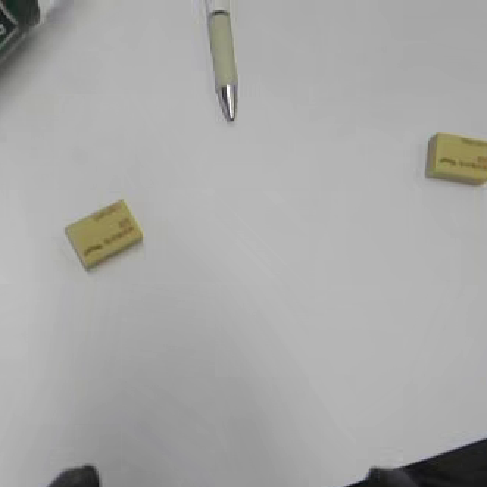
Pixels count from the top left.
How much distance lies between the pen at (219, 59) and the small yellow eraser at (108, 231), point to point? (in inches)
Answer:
4.2 inches
